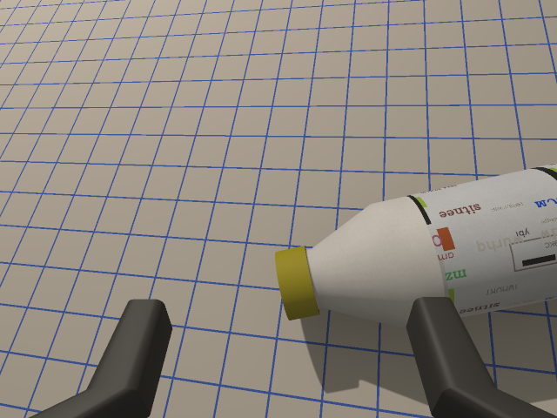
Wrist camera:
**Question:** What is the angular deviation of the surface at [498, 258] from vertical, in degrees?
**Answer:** 60

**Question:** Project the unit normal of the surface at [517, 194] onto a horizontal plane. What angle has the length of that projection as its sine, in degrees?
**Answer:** 17

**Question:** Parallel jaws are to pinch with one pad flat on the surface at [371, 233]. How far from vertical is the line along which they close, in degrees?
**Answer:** 28

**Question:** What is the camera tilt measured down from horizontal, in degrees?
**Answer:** 61

